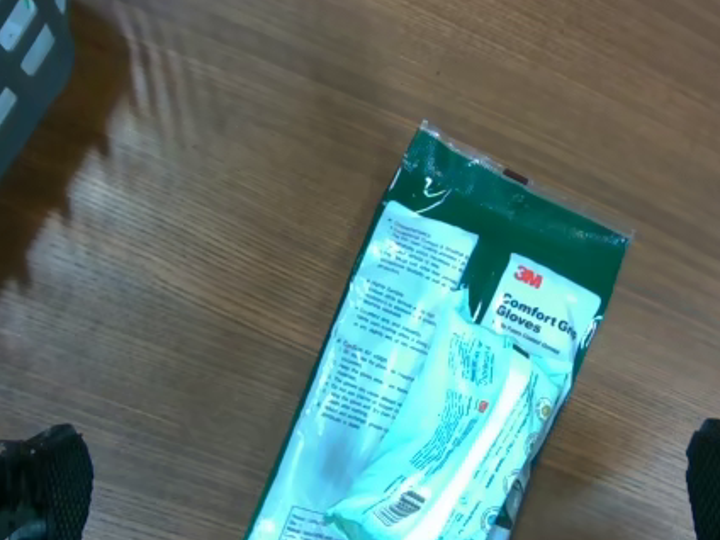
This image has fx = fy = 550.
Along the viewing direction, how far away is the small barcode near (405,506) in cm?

24.0cm

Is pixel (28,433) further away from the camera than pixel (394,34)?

no

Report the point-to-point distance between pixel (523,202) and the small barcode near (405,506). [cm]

16.8cm

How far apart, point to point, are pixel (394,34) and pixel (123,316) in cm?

21.2cm

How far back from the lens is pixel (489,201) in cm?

29.4cm

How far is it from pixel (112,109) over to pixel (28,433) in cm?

16.3cm

